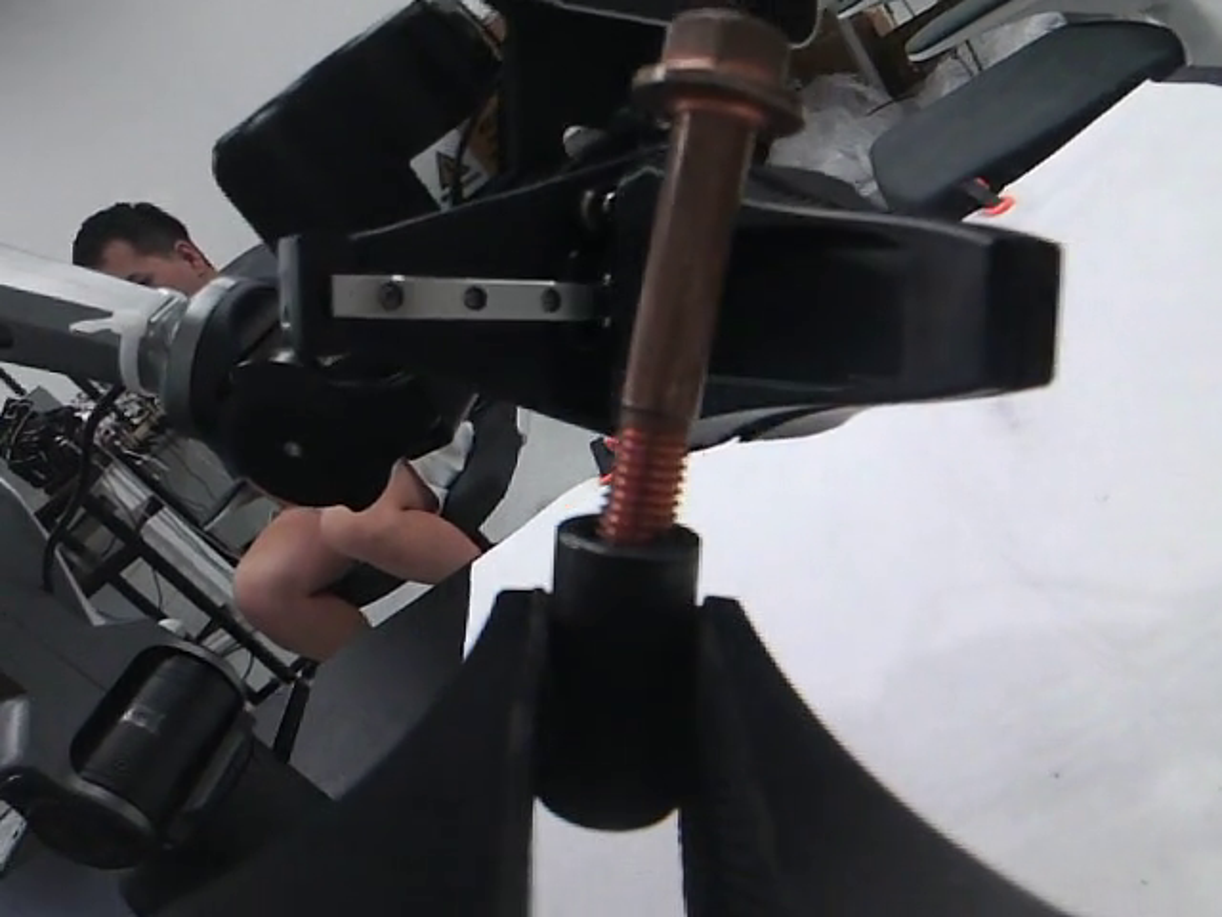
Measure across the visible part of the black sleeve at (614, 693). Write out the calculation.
True span ≈ 3.5 cm
Opposite edges: (612, 830), (618, 547)
Span in pixels = √((618 - 612)² + (830 - 547)²) = 283 px
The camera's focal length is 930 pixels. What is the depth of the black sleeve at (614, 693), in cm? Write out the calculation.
Distance = focal length × true span / span in pixels = 930 × 3.5 / 283 = 11.5 cm
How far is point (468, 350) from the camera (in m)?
0.180
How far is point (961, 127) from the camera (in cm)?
148.6
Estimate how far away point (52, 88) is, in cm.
278.5
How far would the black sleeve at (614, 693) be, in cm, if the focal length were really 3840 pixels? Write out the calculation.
Distance = focal length × true span / span in pixels = 3840 × 3.5 / 283 = 47.5 cm
